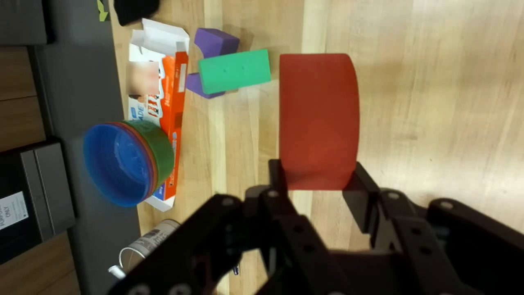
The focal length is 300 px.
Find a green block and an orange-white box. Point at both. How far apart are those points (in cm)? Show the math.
Green block: pixel (233, 71), depth: about 31.9 cm
Orange-white box: pixel (159, 43), depth: about 41.8 cm
Offset across the image: about 13.0 cm
Depth offset = 41.8 - 31.9 = 9.9 cm
Total distance = sqrt(offset across the image^2 + depth offset^2) = sqrt(13.0^2 + 9.9^2) = 16.3 cm
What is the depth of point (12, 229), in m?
2.144
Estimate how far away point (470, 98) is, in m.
0.279
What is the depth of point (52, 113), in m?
2.330
